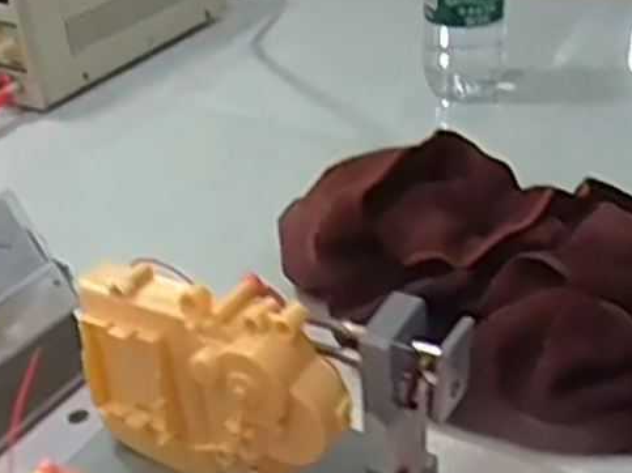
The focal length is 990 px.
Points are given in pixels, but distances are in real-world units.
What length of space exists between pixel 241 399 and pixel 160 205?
41.5cm

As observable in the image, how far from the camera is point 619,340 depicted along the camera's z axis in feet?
1.573

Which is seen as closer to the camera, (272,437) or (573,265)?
(272,437)

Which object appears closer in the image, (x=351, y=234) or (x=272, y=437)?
(x=272, y=437)

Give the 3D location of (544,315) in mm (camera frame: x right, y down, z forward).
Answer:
(112, 38, 486)

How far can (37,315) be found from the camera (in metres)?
0.381

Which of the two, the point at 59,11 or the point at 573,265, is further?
the point at 59,11

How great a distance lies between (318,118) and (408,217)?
0.896 feet

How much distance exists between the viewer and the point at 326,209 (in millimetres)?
506

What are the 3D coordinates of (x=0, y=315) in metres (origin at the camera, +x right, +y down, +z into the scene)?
(-0.122, 0.030, 0.385)

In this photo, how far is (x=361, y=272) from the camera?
0.515m

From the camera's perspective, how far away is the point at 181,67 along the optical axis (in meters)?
0.868

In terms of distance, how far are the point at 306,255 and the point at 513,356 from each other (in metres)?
0.120

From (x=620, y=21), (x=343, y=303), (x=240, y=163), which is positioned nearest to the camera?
(x=343, y=303)

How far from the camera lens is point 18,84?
0.794 meters

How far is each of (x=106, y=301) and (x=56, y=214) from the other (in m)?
0.386

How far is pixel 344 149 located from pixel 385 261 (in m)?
0.236

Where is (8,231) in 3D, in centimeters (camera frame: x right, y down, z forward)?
(-12.1, -0.2, 39.1)

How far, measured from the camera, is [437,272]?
505mm

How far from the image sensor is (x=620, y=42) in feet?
4.613

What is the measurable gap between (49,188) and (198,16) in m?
0.289

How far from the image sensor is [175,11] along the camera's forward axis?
36.10 inches

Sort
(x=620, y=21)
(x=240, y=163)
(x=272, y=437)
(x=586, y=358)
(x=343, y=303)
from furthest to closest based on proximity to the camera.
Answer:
1. (x=620, y=21)
2. (x=240, y=163)
3. (x=343, y=303)
4. (x=586, y=358)
5. (x=272, y=437)
